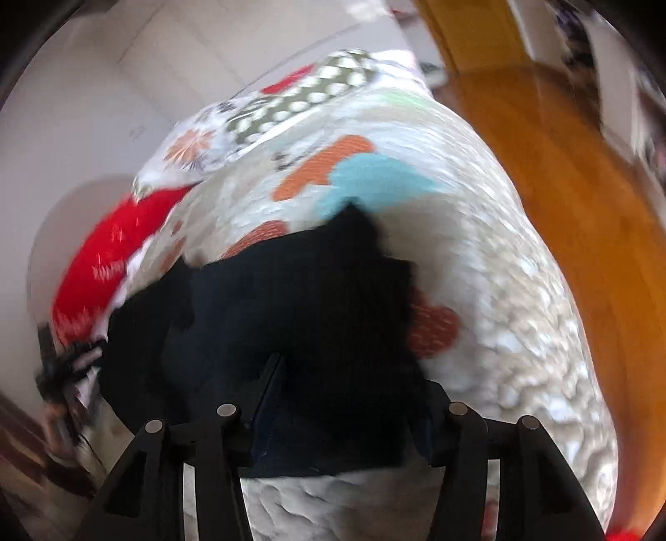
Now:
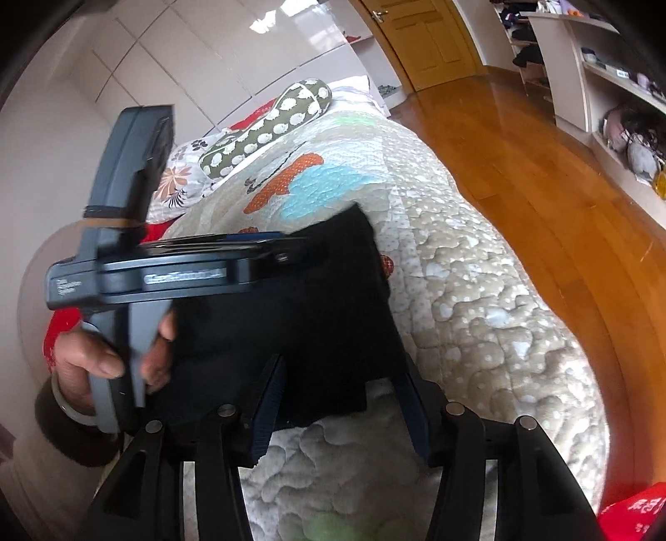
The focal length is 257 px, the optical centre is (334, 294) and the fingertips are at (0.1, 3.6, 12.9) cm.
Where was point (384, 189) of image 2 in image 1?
[453, 203]
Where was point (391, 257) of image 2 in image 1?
[460, 314]
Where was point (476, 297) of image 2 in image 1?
[543, 381]
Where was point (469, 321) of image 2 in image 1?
[533, 412]
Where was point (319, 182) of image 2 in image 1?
[370, 177]
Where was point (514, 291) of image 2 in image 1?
[576, 372]
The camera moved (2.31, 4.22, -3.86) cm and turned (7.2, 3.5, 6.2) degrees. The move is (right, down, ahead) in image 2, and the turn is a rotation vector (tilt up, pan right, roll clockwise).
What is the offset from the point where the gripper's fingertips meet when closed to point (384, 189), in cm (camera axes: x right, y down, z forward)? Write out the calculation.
Match in image 1: (453, 203)
Lens distortion: large, but it mostly cancels out here
Without the rotation = (453, 203) rotated by (-7.2, -3.5, -6.2) degrees = (422, 229)
Disparity in y = 229 - 189 = 40 px
Pixels from centre = 229 - 294 = -65 px
Depth = (focal length * move down - pixels from centre * move ahead) / disparity = (257 * 4.22 - (-65) * (-3.86)) / 40 = (1084.54 - 250.9) / 40 = 833.64 / 40 = 20.8 cm
Right of the camera: about 4.4 cm
Down from the camera: about -9.2 cm
From the fingertips = (right, down, depth) - fingertips = (4.4, -9.2, 20.8) - (0.1, 3.6, 12.9) = (4.3, -12.8, 7.9) cm
Is that point where the fingertips would close? no
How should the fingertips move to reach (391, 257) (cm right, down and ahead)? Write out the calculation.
Match in image 1: (460, 314)
Lens distortion: small
Without the rotation = (460, 314) rotated by (-7.2, -3.5, -6.2) degrees = (446, 333)
Disparity in y = 333 - 257 = 76 px
Pixels from centre = 333 - 294 = 39 px
Depth = (focal length * move down - pixels from centre * move ahead) / disparity = (257 * 4.22 - 39 * (-3.86)) / 76 = (1084.54 - (-150.54)) / 76 = 1235.08 / 76 = 16.3 cm
Right of the camera = (x - centre x) * depth / focal length = (391 - 334) * 16.3 / 257 = 3.6 cm
Down from the camera = (y - centre y) * depth / focal length = (257 - 294) * 16.3 / 257 = -2.3 cm
From the fingertips = (right, down, depth) - fingertips = (3.6, -2.3, 16.3) - (0.1, 3.6, 12.9) = (3.5, -5.9, 3.4) cm
Is that point where the fingertips would close? no
